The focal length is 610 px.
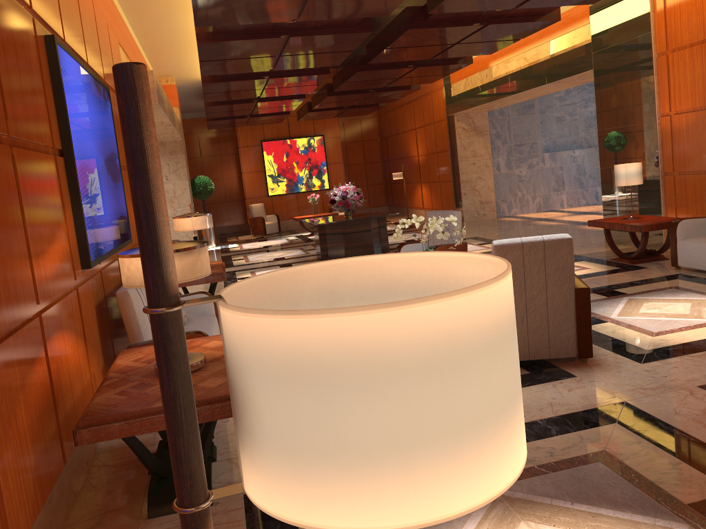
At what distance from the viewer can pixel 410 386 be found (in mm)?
495

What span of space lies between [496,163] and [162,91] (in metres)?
9.37

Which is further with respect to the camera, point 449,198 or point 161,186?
point 449,198

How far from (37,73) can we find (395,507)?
3.64 metres

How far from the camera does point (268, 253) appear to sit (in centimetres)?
1352

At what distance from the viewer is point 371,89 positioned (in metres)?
13.6

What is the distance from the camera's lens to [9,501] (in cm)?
225

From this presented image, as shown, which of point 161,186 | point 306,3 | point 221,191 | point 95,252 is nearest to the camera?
point 161,186

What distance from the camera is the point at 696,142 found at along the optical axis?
7.78 m

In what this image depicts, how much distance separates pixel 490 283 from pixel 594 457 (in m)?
2.95

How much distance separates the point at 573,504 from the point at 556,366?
182 cm

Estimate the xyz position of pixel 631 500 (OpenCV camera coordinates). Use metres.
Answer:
(1.21, 1.13, 2.66)

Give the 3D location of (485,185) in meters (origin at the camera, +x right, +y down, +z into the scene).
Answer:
(3.40, -1.40, 15.67)

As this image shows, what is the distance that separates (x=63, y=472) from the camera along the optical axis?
308 centimetres

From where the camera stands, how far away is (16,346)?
2538 millimetres

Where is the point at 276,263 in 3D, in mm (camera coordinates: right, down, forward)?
(-1480, 451, 11766)

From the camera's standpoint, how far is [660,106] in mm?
8316

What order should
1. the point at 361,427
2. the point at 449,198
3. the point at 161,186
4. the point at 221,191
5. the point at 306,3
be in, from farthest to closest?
the point at 221,191 → the point at 449,198 → the point at 306,3 → the point at 161,186 → the point at 361,427

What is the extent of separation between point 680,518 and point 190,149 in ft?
65.0

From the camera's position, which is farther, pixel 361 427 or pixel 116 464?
pixel 116 464

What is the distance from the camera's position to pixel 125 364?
3.51m

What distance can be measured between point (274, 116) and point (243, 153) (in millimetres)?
2983

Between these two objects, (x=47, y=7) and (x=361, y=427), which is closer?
(x=361, y=427)
